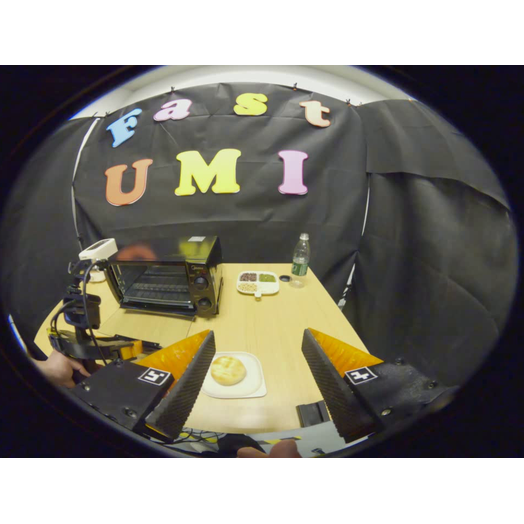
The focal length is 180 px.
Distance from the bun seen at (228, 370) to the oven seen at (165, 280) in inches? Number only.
15.6
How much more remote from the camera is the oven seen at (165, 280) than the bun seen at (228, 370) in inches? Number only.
9.9
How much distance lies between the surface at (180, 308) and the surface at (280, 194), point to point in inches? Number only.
30.6
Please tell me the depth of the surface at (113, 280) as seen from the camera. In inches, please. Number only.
14.6
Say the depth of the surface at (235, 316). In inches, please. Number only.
18.7
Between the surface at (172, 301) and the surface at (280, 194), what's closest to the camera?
surface at (172, 301)
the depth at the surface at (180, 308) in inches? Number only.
17.4
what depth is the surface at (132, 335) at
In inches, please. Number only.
13.3
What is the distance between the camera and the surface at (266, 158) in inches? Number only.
31.1
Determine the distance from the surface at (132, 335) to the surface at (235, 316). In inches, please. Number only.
12.5
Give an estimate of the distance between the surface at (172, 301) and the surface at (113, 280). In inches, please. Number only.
8.2
